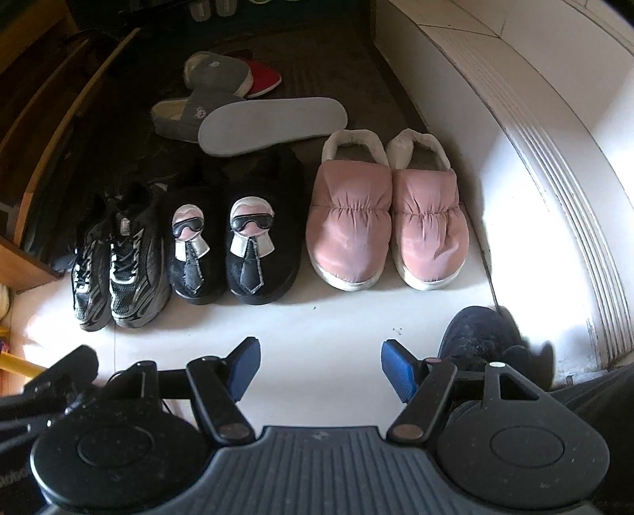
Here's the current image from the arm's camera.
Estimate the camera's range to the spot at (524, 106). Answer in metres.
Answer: 0.280 m
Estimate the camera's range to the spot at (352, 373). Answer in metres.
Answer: 0.363 m
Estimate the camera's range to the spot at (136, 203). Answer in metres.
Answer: 0.376 m
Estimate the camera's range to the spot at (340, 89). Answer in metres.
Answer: 0.556 m
